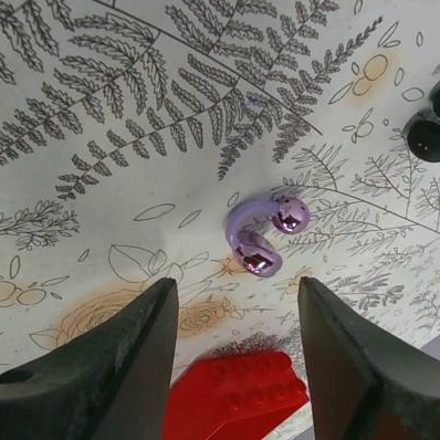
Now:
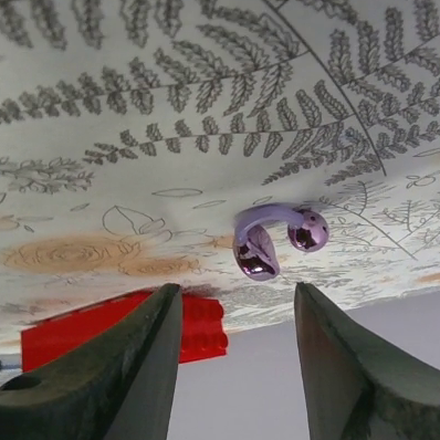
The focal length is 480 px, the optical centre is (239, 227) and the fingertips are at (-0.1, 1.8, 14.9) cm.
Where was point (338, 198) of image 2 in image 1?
[300, 175]
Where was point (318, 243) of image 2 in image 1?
[303, 222]
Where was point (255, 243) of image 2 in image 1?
[250, 244]
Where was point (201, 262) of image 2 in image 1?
[232, 300]
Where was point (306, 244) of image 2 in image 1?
[292, 224]
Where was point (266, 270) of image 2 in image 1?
[268, 265]
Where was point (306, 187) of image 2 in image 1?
[261, 170]
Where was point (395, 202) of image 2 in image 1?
[358, 164]
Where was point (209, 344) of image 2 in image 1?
[286, 392]
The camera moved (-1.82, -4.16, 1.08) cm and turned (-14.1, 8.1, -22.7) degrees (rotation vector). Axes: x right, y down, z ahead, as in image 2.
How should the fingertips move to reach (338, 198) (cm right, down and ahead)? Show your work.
Same point in image 1: (300, 175)
Lens distortion: small
Corrected for the turn = (300, 175) rotated by (14.1, -8.1, 22.7) degrees = (275, 70)
Disparity in y = 70 - 198 = -128 px
Pixels from centre = 70 - 227 = -157 px
Depth = (focal length * move down - pixels from centre * move ahead) / disparity = (480 * (-4.16) - (-157) * 1.08) / (-128) = (-1996.8 - (-169.56)) / (-128) = -1827.24 / (-128) = 14.3 cm
Right of the camera = (x - centre x) * depth / focal length = (338 - 239) * 14.3 / 480 = 2.9 cm
Down from the camera = (y - centre y) * depth / focal length = (198 - 227) * 14.3 / 480 = -0.9 cm
From the fingertips = (right, down, depth) - fingertips = (2.9, -0.9, 14.3) - (-0.1, 1.8, 14.9) = (3.0, -2.7, -0.6) cm
Between the fingers? no
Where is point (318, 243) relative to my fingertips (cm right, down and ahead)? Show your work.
Same point in image 1: (303, 222)
Lens distortion: small
Corrected for the turn = (303, 222) rotated by (14.1, -8.1, 22.7) degrees = (257, 117)
Disparity in y = 117 - 243 = -126 px
Pixels from centre = 117 - 227 = -110 px
Depth = (focal length * move down - pixels from centre * move ahead) / disparity = (480 * (-4.16) - (-110) * 1.08) / (-126) = (-1996.8 - (-118.8)) / (-126) = -1878 / (-126) = 14.9 cm
Right of the camera = (x - centre x) * depth / focal length = (318 - 239) * 14.9 / 480 = 2.5 cm
Down from the camera = (y - centre y) * depth / focal length = (243 - 227) * 14.9 / 480 = 0.5 cm
From the fingertips = (right, down, depth) - fingertips = (2.5, 0.5, 14.9) - (-0.1, 1.8, 14.9) = (2.6, -1.3, 0.0) cm
Between the fingers? maybe
